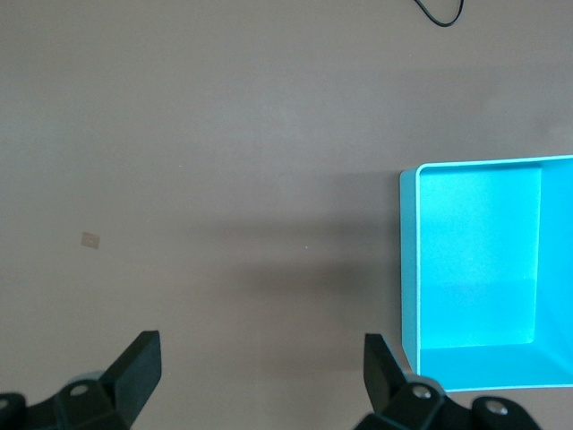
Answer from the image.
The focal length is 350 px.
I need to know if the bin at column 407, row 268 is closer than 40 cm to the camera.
No.
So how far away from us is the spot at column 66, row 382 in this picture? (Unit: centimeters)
About 59.9 cm.
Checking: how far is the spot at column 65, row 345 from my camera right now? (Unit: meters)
About 0.590 m.
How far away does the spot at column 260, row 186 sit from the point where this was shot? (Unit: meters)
About 0.549 m.
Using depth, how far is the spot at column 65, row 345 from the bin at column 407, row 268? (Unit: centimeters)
About 58.5 cm.
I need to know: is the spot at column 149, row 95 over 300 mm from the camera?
Yes.
